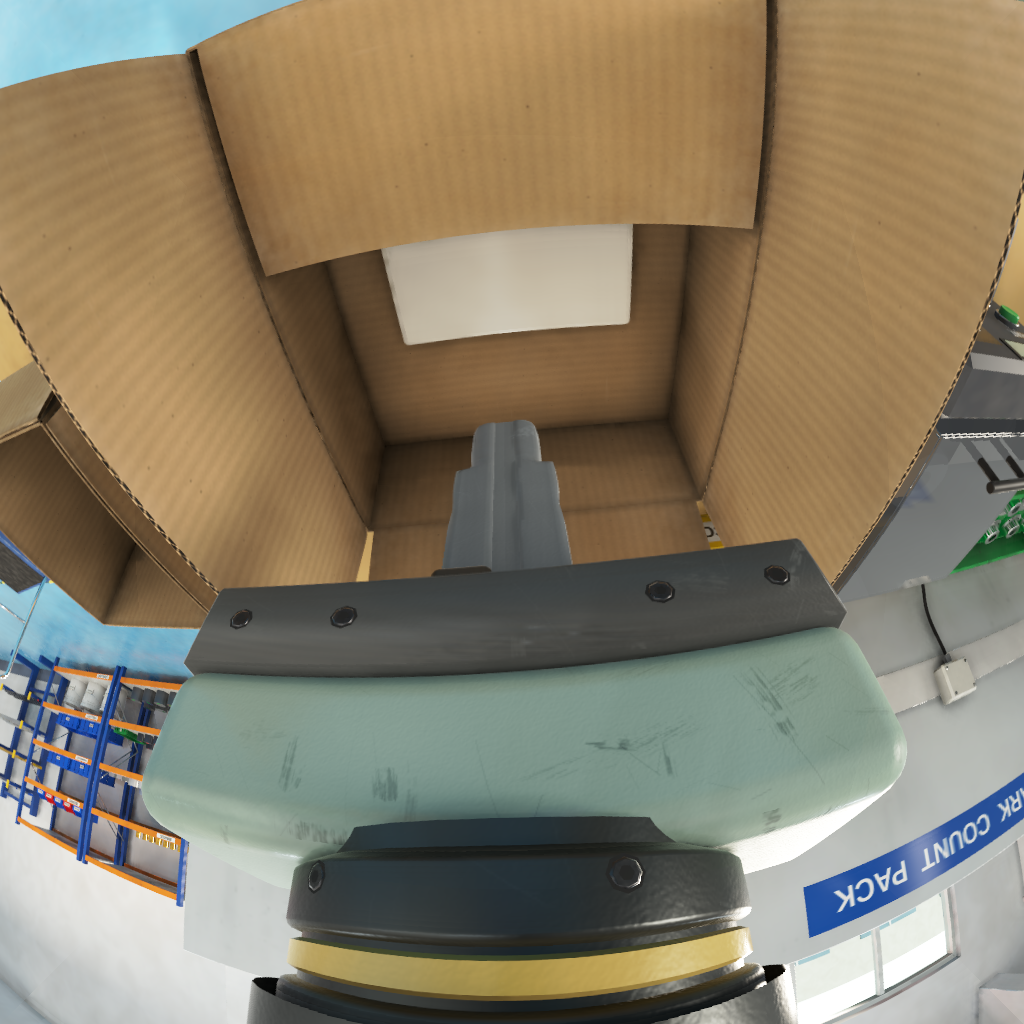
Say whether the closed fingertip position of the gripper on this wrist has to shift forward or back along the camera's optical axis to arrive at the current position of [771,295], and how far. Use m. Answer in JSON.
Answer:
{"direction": "forward", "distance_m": 0.041}

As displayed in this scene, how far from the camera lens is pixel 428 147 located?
6.55 inches

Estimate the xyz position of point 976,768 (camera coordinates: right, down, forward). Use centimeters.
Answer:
(76.3, 42.1, 43.9)

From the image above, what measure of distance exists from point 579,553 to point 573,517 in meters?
0.031

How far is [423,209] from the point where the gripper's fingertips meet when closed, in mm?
127

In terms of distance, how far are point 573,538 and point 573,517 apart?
0.018m

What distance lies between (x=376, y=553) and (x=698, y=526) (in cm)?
24.3

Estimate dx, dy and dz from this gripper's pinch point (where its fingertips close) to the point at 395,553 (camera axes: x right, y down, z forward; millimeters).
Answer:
(-86, 53, 189)

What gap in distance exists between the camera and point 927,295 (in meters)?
0.108

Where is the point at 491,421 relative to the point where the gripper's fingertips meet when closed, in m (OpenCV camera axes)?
(-0.016, -0.057, 0.252)

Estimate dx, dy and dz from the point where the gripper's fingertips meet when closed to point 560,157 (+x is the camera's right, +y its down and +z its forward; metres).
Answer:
(0.023, -0.136, 0.010)

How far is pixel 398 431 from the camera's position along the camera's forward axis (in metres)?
0.417

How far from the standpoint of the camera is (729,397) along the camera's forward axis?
0.918ft

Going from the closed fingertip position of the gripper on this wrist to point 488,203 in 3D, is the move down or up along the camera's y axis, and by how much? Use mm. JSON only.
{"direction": "up", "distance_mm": 119}

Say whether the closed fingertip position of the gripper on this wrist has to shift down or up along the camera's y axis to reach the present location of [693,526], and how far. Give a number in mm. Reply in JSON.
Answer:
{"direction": "down", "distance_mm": 33}

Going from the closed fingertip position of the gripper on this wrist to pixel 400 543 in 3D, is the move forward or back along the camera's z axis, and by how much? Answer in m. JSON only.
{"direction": "forward", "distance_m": 0.194}

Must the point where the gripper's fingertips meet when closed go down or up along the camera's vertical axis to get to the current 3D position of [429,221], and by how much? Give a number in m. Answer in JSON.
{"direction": "up", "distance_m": 0.114}

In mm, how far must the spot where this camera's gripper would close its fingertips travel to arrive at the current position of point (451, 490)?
227

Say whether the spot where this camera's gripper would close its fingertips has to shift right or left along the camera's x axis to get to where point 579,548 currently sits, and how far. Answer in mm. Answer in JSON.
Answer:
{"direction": "right", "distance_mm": 50}

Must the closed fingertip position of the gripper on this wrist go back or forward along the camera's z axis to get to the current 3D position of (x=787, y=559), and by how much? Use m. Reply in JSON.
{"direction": "back", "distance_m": 0.090}
